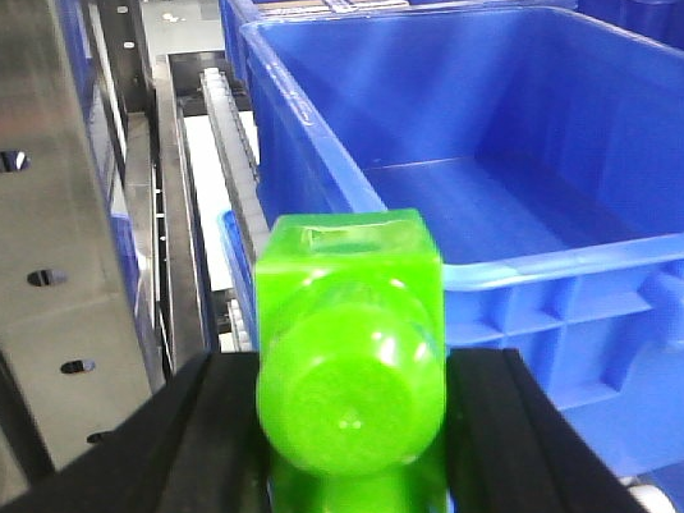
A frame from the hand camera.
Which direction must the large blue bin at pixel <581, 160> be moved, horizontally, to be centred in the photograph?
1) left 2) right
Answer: 1
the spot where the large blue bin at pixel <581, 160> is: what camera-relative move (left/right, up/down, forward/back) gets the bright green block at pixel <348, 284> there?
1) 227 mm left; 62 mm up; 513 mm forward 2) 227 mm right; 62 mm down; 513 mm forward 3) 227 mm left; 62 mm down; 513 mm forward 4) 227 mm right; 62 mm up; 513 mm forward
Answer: 4
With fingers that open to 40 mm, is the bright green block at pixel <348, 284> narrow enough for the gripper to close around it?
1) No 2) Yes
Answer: 2
